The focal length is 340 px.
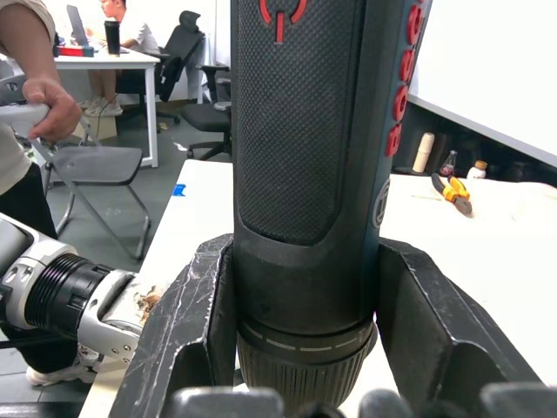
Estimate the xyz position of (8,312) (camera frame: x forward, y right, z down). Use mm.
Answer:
(237, -192, 74)

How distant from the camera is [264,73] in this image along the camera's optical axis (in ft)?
0.208

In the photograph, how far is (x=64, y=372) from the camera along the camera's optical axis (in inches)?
38.67

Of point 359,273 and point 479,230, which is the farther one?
point 479,230

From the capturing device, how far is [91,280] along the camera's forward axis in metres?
0.251

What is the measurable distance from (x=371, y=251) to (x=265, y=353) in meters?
0.036

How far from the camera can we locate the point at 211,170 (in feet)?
2.082

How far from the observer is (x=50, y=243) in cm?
26.2

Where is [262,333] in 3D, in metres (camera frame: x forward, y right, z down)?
(0.083, -0.005, 0.031)

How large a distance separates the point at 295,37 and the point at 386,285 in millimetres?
58

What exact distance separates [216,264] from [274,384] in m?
0.037

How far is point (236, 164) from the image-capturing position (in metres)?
0.075

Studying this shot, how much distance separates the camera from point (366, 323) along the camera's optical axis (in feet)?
0.281

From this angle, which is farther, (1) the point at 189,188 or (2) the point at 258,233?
(1) the point at 189,188

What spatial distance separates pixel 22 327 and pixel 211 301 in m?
0.269

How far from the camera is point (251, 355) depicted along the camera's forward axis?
0.288 ft

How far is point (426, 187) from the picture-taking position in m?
0.678

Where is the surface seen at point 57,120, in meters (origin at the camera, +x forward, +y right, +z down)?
(0.466, -0.308, -0.116)

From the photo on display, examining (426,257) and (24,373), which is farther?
(24,373)

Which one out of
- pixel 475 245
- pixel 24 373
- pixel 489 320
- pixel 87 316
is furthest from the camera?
pixel 24 373

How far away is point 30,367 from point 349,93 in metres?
1.255

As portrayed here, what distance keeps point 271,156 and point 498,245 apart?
0.559 meters

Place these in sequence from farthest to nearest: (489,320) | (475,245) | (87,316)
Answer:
(475,245) > (87,316) > (489,320)
